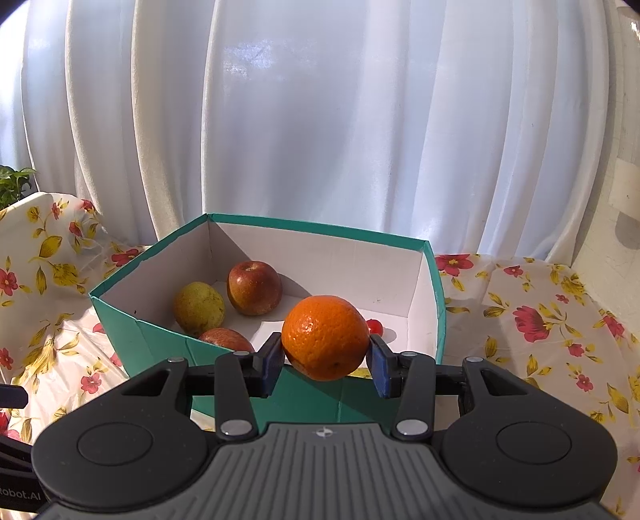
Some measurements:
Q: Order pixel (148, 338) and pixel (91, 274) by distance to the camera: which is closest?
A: Pixel (148, 338).
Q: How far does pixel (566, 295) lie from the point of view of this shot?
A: About 42.0 cm.
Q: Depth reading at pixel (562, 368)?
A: About 27.6 cm.
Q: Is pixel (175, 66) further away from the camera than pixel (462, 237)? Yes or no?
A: No.
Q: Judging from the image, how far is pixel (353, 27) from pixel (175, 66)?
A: About 27.6 cm.
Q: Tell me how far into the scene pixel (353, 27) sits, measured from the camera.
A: About 32.6 cm.
